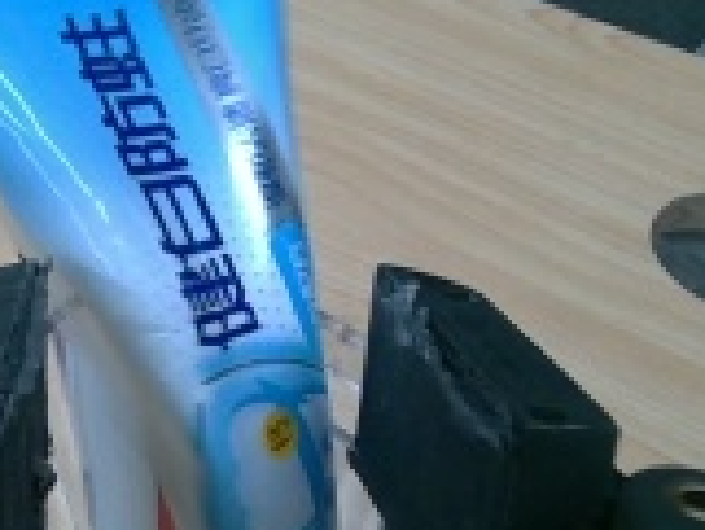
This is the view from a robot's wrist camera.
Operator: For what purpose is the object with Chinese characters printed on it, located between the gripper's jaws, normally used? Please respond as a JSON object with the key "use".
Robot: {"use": "cleaning teeth"}
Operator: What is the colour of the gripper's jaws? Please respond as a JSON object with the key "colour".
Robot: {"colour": "black"}
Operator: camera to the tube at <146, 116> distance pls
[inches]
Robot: roughly 3.7 inches
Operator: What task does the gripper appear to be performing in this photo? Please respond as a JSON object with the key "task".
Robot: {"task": "grasping or positioning around a tube"}
